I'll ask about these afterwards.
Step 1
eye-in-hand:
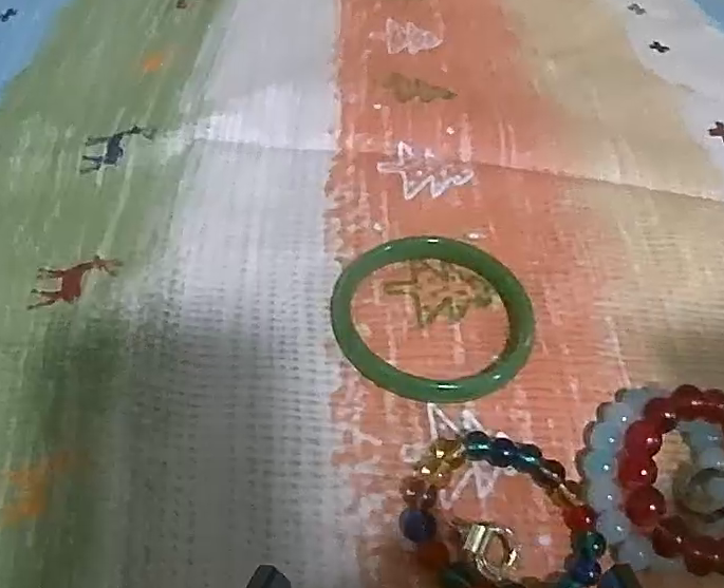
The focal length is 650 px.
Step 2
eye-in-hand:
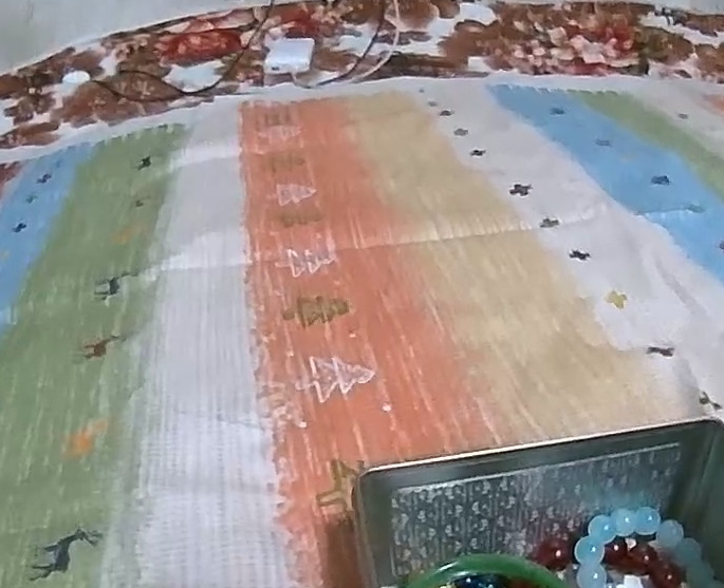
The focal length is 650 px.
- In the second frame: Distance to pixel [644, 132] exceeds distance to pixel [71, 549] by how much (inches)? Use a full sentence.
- The depth offset of pixel [644, 132] relative to pixel [71, 549] is 17.7 inches.
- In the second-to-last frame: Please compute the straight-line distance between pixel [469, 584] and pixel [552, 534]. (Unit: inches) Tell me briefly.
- From pixel [469, 584] to pixel [552, 534] it is 1.3 inches.
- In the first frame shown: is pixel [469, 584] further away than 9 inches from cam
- no
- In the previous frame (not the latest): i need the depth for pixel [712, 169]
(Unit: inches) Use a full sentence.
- By my estimate, pixel [712, 169] is 12.9 inches from the camera.
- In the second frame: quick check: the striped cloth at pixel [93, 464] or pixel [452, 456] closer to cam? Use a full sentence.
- The nearer to the camera, of the striped cloth at pixel [93, 464] and pixel [452, 456], is pixel [452, 456].
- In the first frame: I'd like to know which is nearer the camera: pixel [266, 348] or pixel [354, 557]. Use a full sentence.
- Checking pixel [266, 348] against pixel [354, 557], the one with less depth is pixel [354, 557].
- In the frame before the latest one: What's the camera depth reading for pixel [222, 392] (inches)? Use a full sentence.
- Seen from the camera, pixel [222, 392] lies at a depth of 8.2 inches.
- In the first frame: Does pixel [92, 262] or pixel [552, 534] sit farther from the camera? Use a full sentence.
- Measured from the camera, the farther of pixel [92, 262] and pixel [552, 534] is pixel [92, 262].
